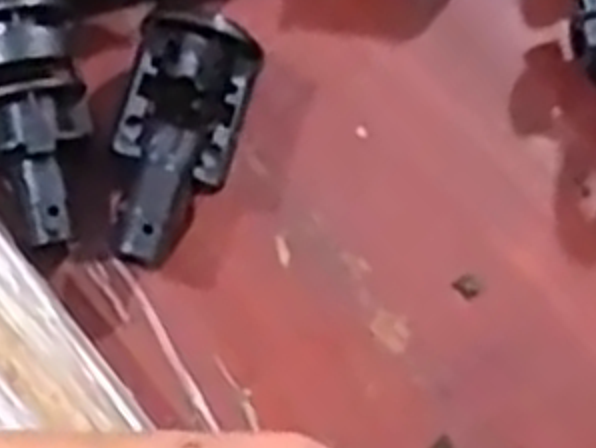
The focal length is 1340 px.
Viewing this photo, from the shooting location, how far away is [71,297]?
0.938 feet

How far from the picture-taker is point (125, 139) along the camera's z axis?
0.276 m

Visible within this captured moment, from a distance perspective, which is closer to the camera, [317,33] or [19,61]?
[19,61]

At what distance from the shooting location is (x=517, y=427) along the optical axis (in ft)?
0.946

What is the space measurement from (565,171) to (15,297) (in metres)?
0.124

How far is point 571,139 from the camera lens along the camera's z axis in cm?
30.5

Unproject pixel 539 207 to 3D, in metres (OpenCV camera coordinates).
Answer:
(0.052, -0.004, 0.300)

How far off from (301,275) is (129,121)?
0.050 meters

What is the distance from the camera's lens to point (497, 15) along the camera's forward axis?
30.9cm

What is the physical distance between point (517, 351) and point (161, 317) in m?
0.077

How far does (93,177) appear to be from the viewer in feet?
0.931

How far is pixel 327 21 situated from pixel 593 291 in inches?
3.31

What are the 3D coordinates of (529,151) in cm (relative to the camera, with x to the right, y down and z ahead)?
(5.1, -1.6, 30.3)

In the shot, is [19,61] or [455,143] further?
[455,143]

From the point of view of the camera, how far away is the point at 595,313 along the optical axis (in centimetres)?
29.5

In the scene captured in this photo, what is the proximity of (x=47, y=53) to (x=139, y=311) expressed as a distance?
58 millimetres

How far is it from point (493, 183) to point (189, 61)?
0.072m

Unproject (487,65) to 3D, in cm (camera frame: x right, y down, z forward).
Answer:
(4.2, -3.6, 30.7)

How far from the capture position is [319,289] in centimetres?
29.0

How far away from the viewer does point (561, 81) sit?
30.7 cm
